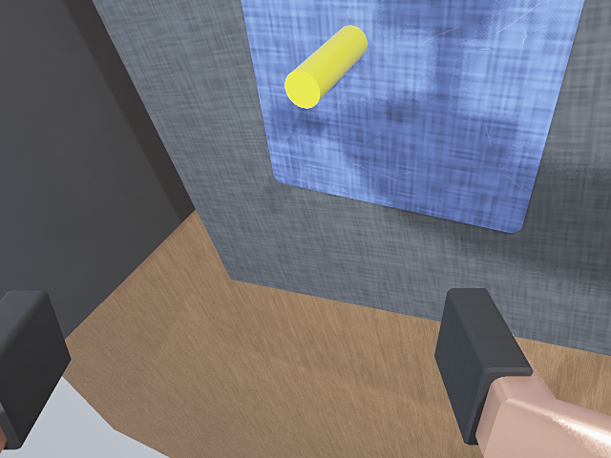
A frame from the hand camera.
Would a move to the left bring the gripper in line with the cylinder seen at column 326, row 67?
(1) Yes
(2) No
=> (2)
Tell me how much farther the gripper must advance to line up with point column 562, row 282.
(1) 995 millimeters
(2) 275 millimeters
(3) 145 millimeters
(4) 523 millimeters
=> (2)
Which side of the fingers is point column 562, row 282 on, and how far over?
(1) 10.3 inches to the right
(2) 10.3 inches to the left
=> (1)
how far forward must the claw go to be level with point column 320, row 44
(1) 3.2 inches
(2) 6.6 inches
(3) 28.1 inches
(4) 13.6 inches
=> (4)
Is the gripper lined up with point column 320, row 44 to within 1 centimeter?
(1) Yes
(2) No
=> (2)
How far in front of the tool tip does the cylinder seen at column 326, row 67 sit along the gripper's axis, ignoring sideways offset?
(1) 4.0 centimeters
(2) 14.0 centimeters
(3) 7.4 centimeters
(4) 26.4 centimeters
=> (4)
